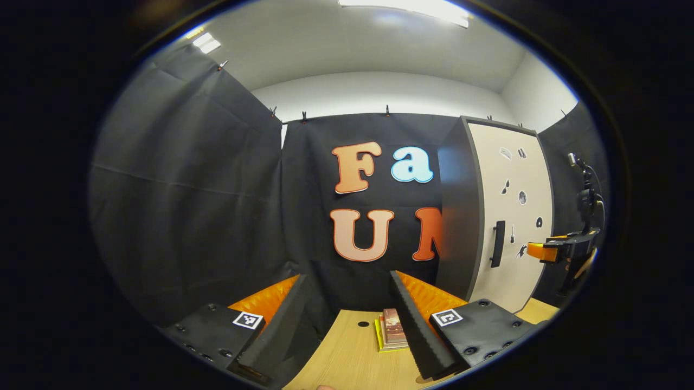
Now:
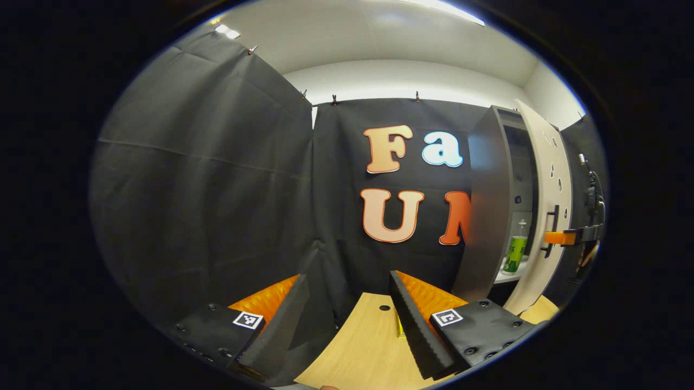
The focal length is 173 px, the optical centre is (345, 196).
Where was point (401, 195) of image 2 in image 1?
[370, 214]
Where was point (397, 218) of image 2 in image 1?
[367, 237]
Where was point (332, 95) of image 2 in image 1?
[302, 111]
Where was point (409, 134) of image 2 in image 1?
[377, 151]
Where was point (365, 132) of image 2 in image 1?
[334, 151]
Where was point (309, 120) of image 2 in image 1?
[278, 139]
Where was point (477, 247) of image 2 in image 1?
[452, 261]
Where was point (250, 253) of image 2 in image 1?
[221, 276]
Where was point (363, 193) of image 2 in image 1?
[332, 214]
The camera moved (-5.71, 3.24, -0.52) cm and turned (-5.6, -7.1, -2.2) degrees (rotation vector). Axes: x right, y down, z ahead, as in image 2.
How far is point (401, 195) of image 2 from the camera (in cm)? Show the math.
Same point in image 1: (370, 214)
Lens distortion: small
Without the rotation = (370, 214) rotated by (5.6, 7.1, 2.2) degrees = (392, 199)
Parallax in x = 392 − 401 = -9 px, too small to triangulate
Depth ≈ 91.2 cm
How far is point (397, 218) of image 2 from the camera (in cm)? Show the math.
Same point in image 1: (367, 237)
Lens distortion: too large to triangulate
Depth ≈ 91.5 cm
